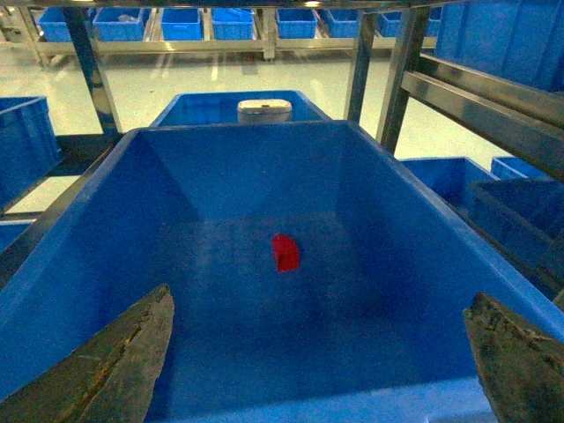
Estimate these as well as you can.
Tell me if the red cube at <285, 252> is nearer to the camera than 100 cm. (Y/N) -> Y
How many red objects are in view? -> Just one
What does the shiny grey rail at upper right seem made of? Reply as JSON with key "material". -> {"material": "metal"}
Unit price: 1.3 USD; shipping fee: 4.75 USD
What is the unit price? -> 1.3 USD
How far does the camera sit from the smaller blue bin at <219, 105>? No need to be exact. -> 97 cm
How far off is the pale round container at <263, 110> from whoever took this picture? No need to be exact. -> 84 cm
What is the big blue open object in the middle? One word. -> Bin
